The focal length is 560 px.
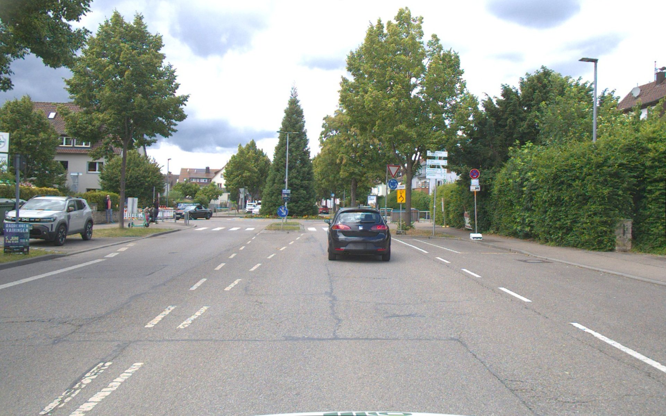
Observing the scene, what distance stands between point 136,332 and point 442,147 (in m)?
25.7

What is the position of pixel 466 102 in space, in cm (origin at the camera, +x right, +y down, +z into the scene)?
(651, -495, 2842)

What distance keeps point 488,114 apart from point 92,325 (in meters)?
25.0

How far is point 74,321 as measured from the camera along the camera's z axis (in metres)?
7.30

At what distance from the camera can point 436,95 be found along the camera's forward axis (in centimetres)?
2833

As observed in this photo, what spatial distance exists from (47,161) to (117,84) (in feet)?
125

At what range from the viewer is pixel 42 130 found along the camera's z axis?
57.0m

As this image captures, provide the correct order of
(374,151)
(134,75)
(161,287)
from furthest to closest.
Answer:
(374,151) > (134,75) > (161,287)

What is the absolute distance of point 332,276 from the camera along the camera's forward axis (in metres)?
12.1

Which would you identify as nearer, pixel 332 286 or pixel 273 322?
pixel 273 322

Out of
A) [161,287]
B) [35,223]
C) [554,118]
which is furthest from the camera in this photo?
[554,118]

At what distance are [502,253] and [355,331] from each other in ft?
41.3

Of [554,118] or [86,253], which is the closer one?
[86,253]

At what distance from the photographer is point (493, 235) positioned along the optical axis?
2758 centimetres

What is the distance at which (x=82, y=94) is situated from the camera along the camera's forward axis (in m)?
27.5

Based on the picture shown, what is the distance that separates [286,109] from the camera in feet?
181

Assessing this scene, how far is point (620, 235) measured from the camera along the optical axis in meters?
17.6

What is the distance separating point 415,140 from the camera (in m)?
27.3

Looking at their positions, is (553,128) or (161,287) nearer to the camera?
(161,287)

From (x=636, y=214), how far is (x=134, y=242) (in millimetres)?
18639

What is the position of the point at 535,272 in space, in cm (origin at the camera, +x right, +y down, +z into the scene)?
(462, 152, 1314)

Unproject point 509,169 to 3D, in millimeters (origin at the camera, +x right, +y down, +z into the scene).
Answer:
(7116, -1397, 23385)

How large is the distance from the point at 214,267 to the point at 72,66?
6719 millimetres
